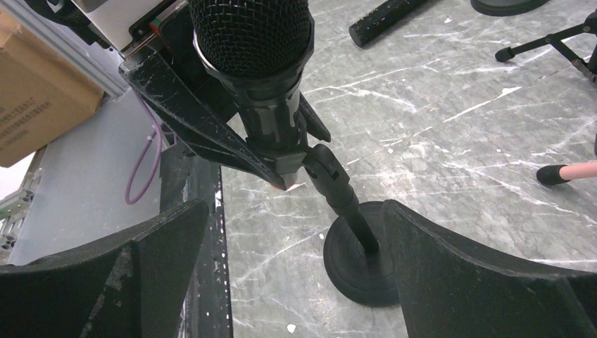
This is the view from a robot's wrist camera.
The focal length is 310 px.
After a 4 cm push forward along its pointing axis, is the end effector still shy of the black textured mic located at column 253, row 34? No
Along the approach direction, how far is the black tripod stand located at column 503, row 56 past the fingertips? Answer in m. 0.288
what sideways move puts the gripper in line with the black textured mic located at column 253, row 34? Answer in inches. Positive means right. -0.5
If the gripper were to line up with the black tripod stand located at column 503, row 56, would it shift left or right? right
